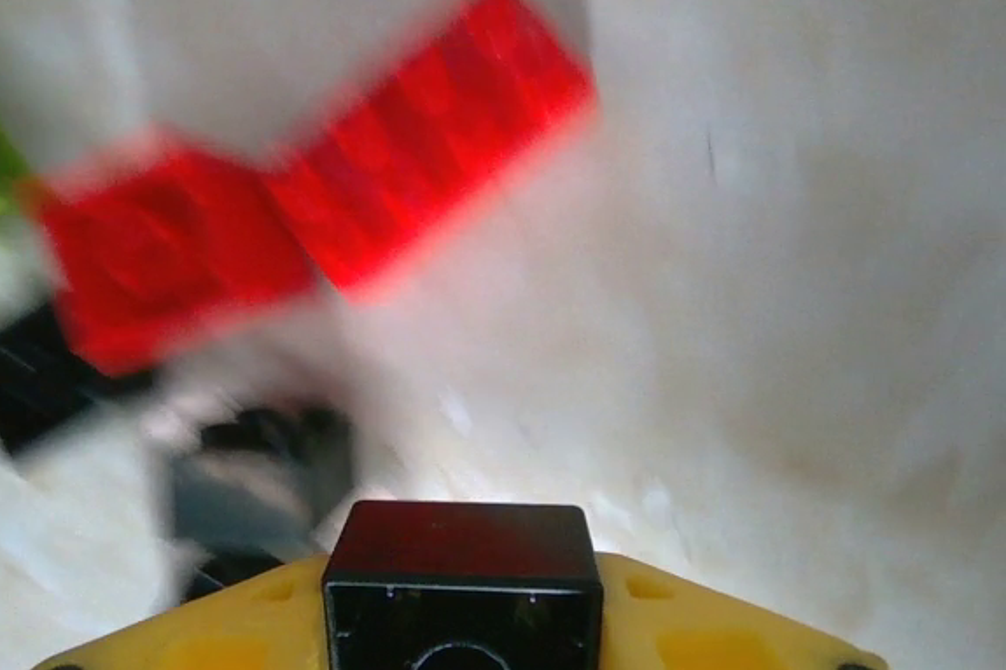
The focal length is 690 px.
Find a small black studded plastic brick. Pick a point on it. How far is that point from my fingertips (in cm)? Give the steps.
Where the fingertips would meet: at (451, 594), depth ~ 9.3 cm
Small black studded plastic brick: at (464, 606), depth ~ 7.0 cm
Ahead = object depth - fingertip depth = 7.0 - 9.3 = -2.3 cm
Right of the fingertips ~ 0.1 cm
Down from the fingertips ~ -0.8 cm
Straight-line distance = sqrt(ahead**2 + right**2 + down**2) = sqrt((-2.3)**2 + 0.1**2 + (-0.8)**2) = 2.4 cm
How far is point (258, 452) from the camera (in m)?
0.134
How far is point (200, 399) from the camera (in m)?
0.167
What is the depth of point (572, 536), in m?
0.079
